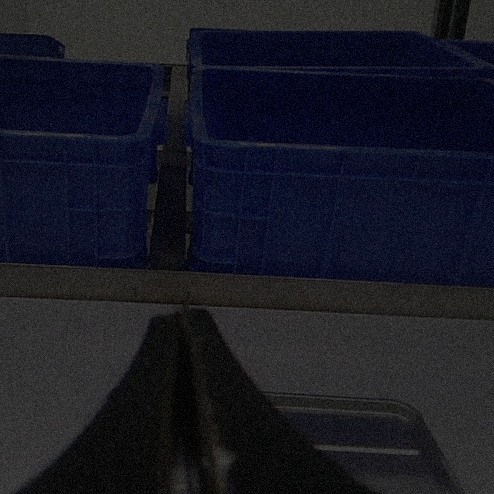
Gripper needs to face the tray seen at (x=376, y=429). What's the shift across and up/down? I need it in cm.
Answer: right 14.5 centimeters; down 23.8 centimeters
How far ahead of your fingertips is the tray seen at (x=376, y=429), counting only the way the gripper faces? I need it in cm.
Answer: 24.5 centimeters
